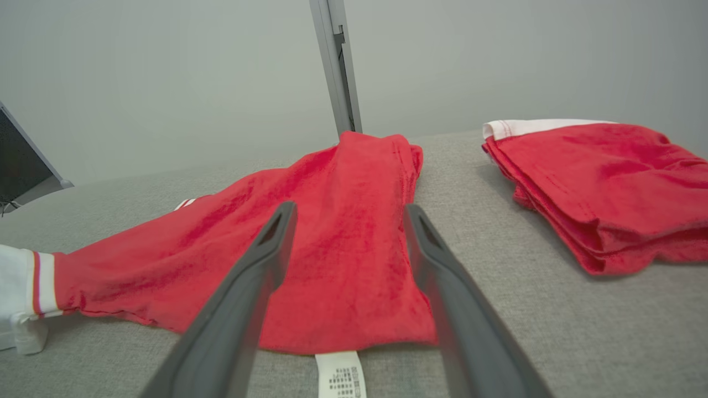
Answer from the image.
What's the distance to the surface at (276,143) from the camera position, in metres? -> Its depth is about 0.728 metres.
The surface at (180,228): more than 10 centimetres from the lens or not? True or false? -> True.
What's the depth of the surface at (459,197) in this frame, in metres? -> Its depth is about 0.247 metres.
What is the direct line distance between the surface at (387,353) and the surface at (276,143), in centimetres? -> Around 66.3 centimetres.
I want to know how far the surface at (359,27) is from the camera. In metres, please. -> About 0.557 metres from the camera.
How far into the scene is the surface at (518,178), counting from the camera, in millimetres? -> Maybe 215 millimetres.
